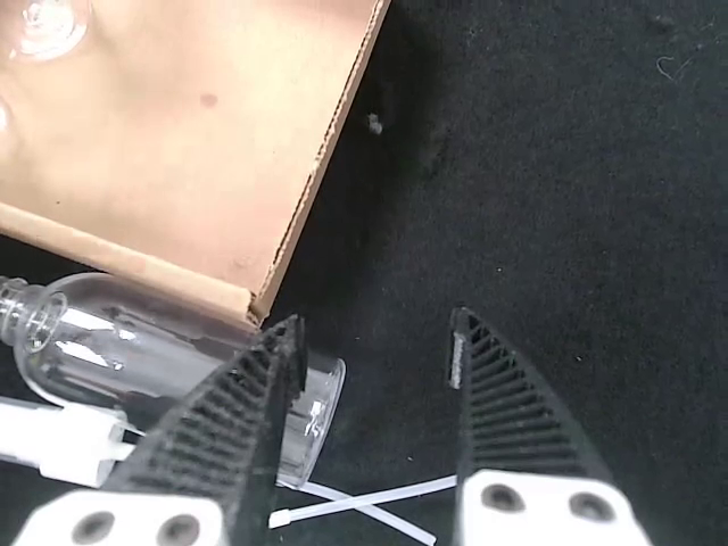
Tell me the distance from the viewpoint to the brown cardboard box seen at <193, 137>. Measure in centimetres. I'd say 19.4 centimetres.
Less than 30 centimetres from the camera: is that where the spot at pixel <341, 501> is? Yes
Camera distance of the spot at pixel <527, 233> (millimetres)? It's roughly 204 millimetres from the lens.
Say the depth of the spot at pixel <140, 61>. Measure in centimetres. 19.8 centimetres, roughly.
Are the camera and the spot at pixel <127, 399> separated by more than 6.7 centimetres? Yes
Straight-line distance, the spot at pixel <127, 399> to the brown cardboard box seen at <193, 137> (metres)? About 0.097 metres apart.
